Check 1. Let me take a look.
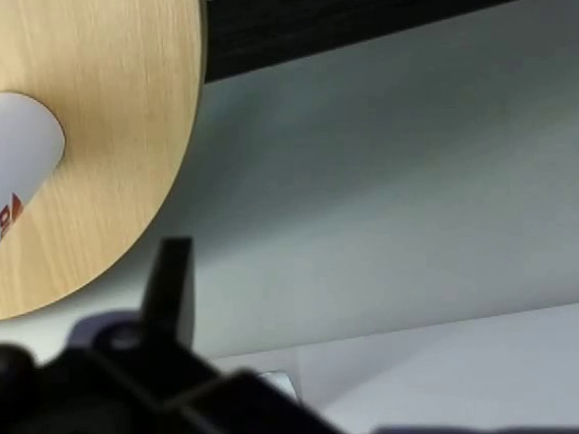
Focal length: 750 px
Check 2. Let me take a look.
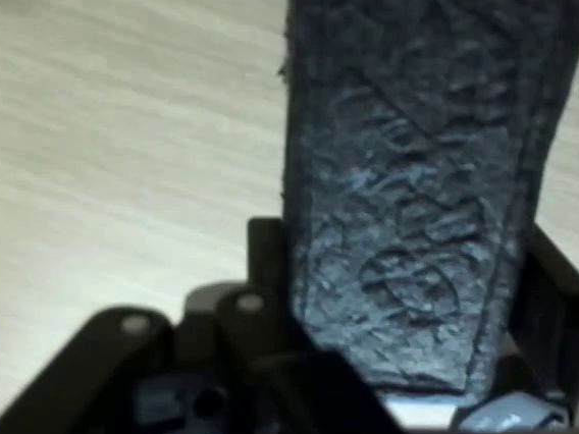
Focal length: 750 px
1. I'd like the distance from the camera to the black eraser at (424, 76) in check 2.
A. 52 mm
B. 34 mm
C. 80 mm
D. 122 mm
D
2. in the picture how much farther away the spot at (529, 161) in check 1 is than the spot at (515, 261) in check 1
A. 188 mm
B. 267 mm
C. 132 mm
C
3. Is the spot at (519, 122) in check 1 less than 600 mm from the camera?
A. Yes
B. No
B
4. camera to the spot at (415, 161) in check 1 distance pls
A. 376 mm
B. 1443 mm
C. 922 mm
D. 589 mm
C
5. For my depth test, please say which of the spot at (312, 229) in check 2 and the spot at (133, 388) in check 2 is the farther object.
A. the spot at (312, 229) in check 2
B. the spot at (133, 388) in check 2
A
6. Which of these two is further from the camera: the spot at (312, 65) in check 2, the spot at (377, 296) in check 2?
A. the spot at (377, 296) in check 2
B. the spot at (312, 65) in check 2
A
